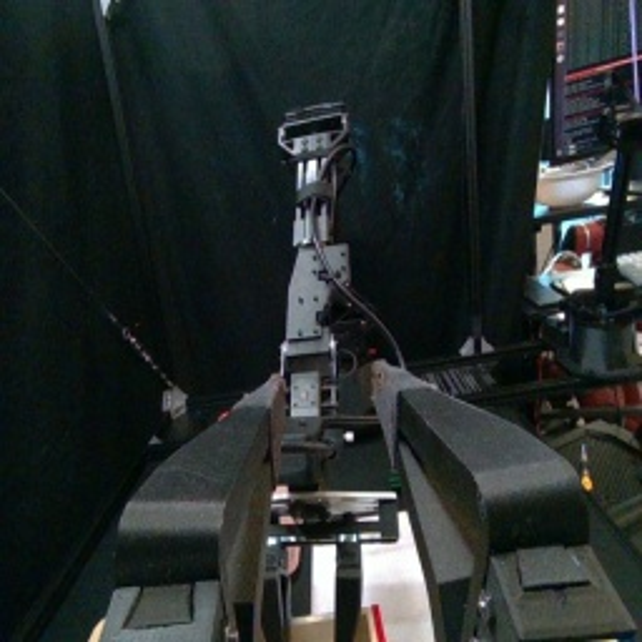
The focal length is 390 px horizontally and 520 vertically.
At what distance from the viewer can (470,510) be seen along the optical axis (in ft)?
0.254

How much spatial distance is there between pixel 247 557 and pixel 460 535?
5.8 centimetres

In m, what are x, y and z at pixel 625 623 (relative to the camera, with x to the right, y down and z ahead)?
(0.049, 0.036, 0.063)

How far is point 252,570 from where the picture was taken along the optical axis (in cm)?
10.3

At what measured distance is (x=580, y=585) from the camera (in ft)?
0.219

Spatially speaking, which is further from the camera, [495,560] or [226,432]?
[226,432]

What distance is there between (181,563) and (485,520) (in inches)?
2.17

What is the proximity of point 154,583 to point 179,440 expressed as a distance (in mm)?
787

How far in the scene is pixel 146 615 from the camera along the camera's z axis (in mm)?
67

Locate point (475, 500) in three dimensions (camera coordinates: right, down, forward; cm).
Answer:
(3.0, 2.6, 7.5)

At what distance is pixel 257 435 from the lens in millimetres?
100

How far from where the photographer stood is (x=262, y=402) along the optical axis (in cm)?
11.8

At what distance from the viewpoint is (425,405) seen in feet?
0.346

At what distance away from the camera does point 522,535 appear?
7.1 cm

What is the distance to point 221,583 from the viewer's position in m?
0.070

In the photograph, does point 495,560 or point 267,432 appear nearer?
point 495,560

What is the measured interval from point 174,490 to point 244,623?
3.8cm

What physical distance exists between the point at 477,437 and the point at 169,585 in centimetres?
6.6

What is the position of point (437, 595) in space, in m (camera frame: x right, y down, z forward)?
(0.030, 0.053, 0.100)
